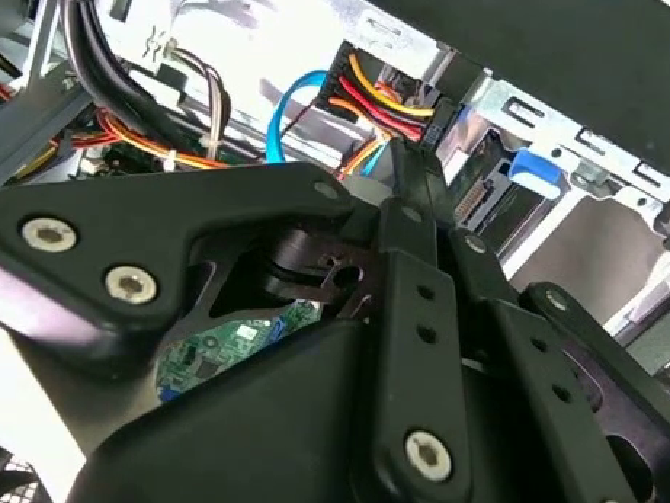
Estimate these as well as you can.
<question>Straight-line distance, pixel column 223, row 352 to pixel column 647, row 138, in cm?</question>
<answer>35.5 cm</answer>
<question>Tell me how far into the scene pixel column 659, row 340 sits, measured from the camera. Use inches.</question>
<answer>7.8 in</answer>
